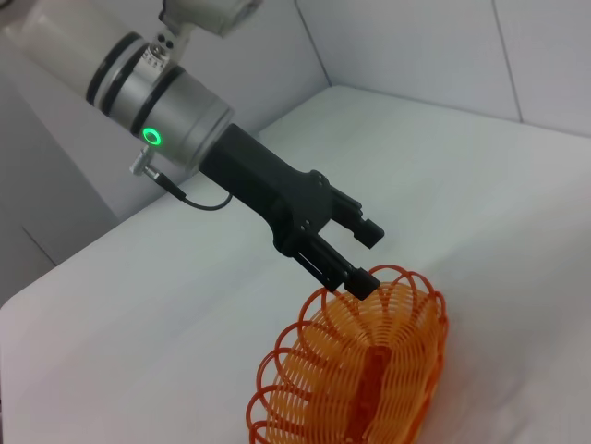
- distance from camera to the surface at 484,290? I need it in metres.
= 0.413
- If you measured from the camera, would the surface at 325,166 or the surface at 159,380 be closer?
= surface at 159,380
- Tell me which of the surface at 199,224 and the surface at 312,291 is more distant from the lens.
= surface at 199,224
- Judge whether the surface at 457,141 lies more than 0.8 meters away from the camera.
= Nope
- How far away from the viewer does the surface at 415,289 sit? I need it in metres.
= 0.406
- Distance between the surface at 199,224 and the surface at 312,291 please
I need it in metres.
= 0.255
